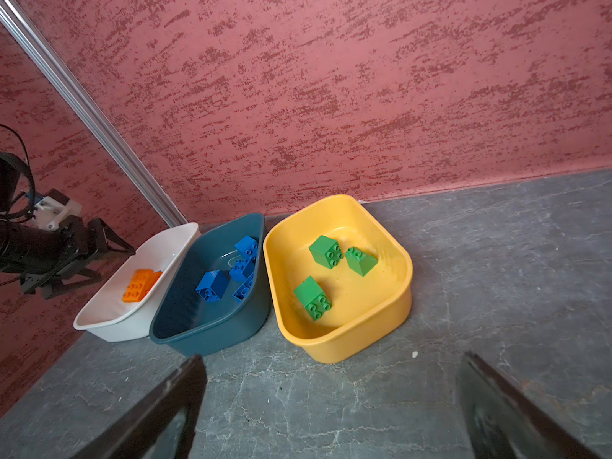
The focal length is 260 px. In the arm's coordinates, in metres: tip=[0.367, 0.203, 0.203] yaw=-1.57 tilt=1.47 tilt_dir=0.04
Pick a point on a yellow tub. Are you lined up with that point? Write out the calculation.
Yellow tub: pixel (362, 341)
Spot straight below the gripper: below the picture
Gap right in the picture ≈ -0.023 m
Gap up in the picture ≈ 0.117 m
Picture right, in the arm's axes = (cos(yaw), sin(yaw)) = (cos(-1.57), sin(-1.57)) = (0.001, -1.000)
Picture up, in the arm's axes = (-sin(yaw), cos(yaw)) = (1.000, 0.001)
Move = gap right × picture right + gap up × picture up = -0.023 × (0.001, -1.000) + 0.117 × (1.000, 0.001) = (0.117, 0.023) m
Target = tip + move = (0.367, 0.203) + (0.117, 0.023) = (0.484, 0.226) m
Distance to move = √(0.117² + 0.023²) = 0.119 m
Lined up (within 0.02 m)? 0.119 ≥ 0.02, so no
